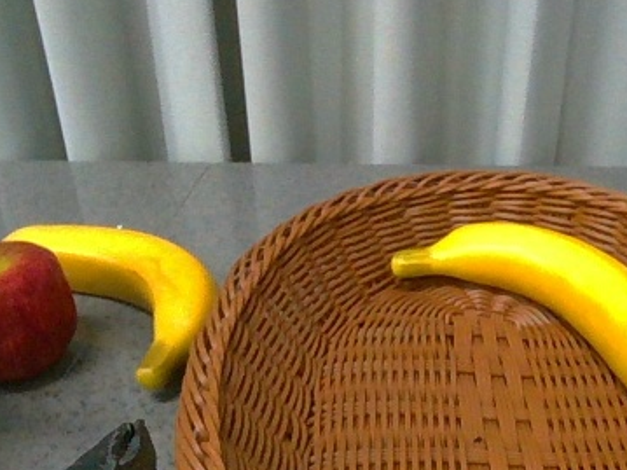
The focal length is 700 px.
Prompt: I want to add a text label beside the banana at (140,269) on its side facing the gripper. Should it go to the right or left of the banana?
Response: right

Prompt: Relative to the red apple, does the gripper go away from or toward it when sliding slightly right in the camera's view?
Response: away from

Prompt: To widen the gap between the red apple and the banana by moving only the red apple, should it be shoved left or right in the image?
Response: left

